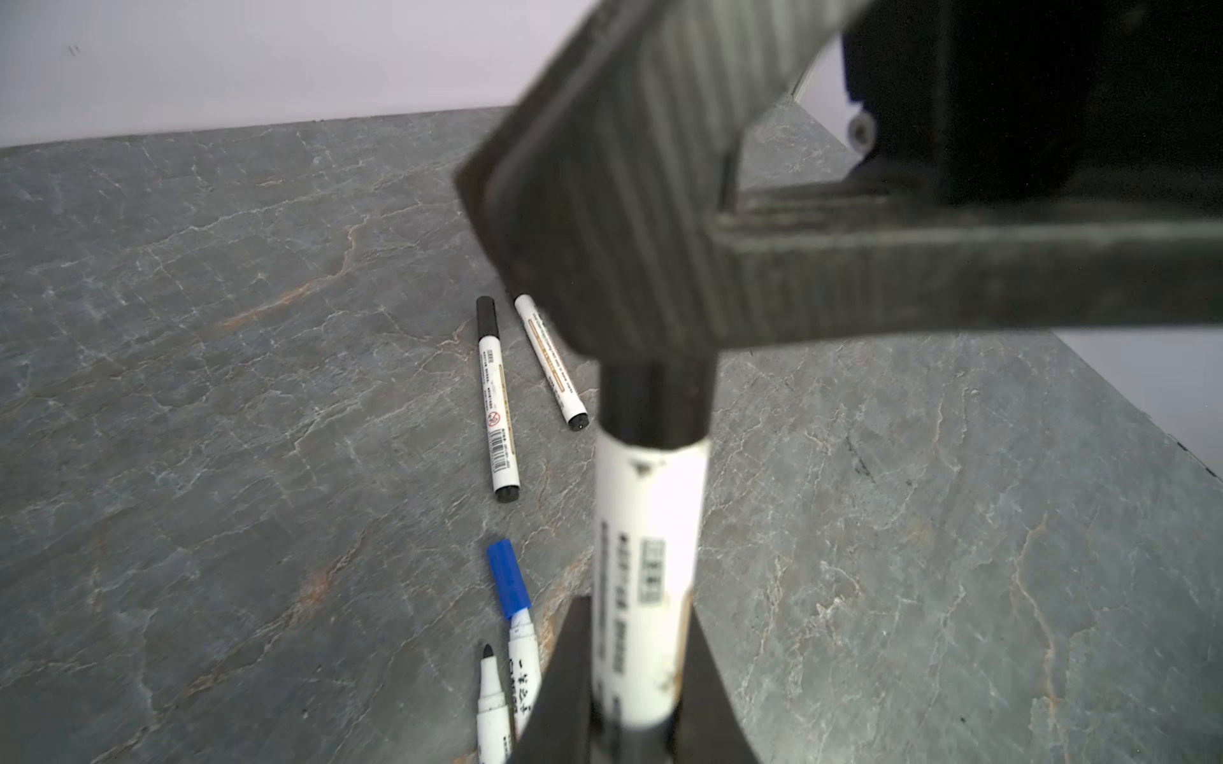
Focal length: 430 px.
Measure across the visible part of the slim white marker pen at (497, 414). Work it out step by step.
True size: about 13.7 cm
Edges: (483, 296), (508, 502)
Apparent size = sqrt((508 - 483)^2 + (502 - 296)^2) = 208 px
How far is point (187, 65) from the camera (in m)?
0.332
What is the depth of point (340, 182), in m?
0.345
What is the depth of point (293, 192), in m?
0.329
